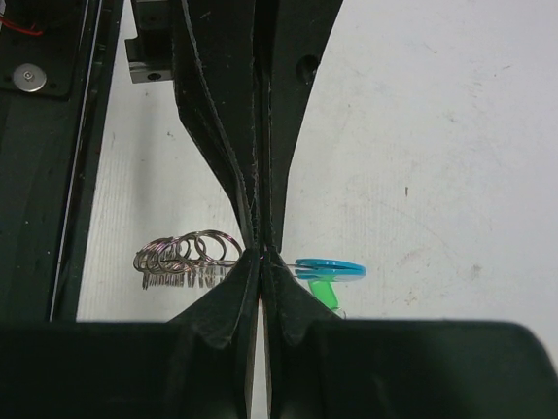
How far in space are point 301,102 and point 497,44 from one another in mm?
540

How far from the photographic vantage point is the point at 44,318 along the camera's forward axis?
1.121 ft

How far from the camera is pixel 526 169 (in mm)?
513

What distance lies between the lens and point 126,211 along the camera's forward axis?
1.234 feet

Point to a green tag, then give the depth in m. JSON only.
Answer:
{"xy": [324, 292], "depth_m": 0.408}

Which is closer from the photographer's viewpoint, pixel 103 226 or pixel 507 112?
pixel 103 226

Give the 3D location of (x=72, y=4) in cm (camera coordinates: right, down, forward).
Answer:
(-21.0, -20.8, 38.0)

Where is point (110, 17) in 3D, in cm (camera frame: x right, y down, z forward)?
(-18.4, -21.0, 40.9)

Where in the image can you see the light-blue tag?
[329,267]

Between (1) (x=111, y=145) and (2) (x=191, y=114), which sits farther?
(1) (x=111, y=145)

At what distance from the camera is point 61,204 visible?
0.36 meters

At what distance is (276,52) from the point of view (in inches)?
4.84

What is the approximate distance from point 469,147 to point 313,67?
43.4 cm

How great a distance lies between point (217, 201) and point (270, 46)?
289 mm

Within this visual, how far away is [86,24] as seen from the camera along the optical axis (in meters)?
0.40

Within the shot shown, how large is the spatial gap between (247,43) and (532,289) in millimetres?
509

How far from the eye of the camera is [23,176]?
0.36 meters

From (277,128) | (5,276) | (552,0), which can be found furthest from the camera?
(552,0)

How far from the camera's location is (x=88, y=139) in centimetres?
38.1
